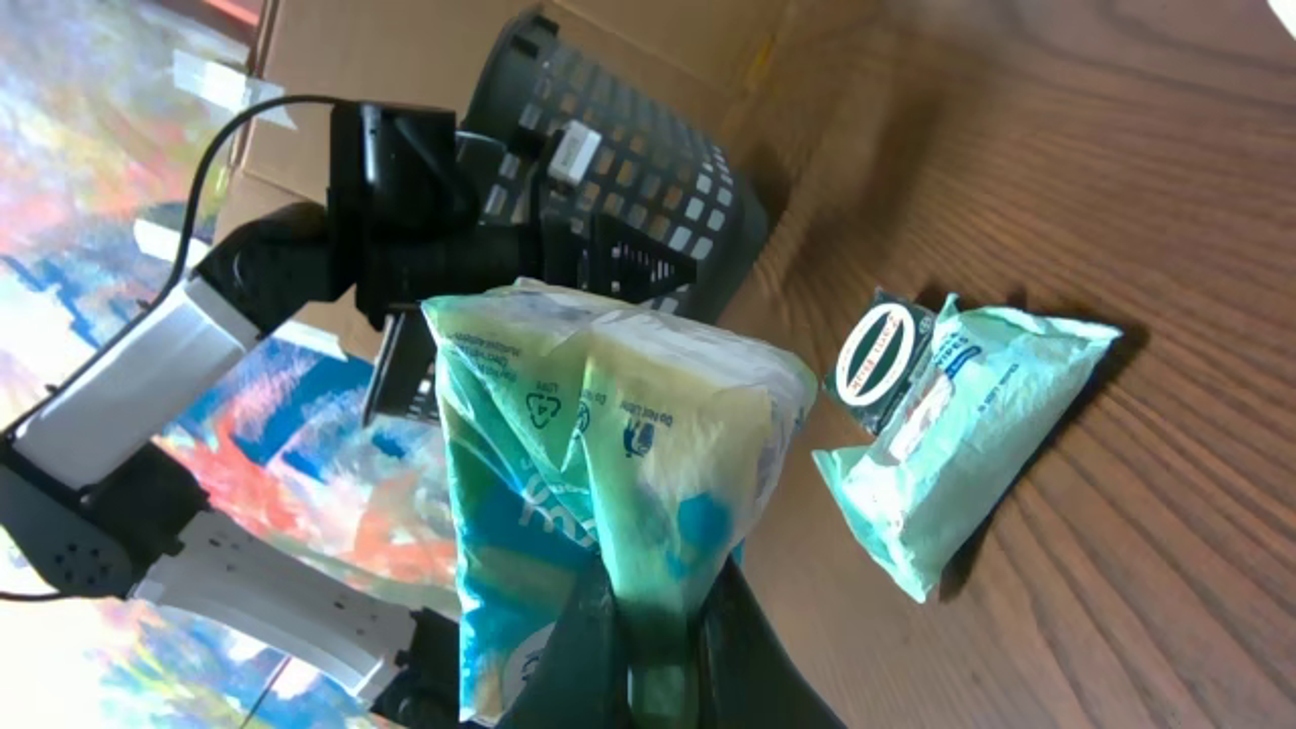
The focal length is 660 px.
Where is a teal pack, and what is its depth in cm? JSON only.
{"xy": [920, 484], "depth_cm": 25.6}
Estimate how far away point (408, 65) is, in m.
0.886
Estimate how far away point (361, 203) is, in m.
0.392
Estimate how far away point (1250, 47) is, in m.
0.234
